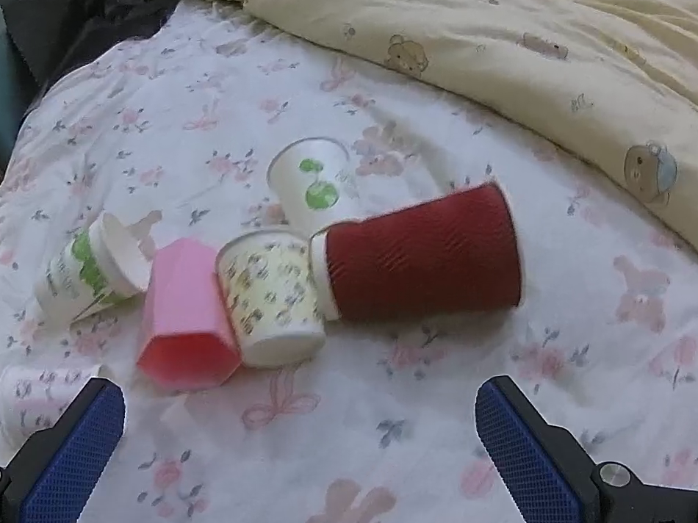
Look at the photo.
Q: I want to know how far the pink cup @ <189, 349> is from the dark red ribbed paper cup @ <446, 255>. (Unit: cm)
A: 16.4cm
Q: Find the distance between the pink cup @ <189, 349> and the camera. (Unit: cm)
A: 26.8cm
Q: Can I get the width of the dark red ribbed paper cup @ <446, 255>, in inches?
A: 2.7in
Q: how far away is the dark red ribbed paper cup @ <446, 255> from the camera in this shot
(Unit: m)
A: 0.256m
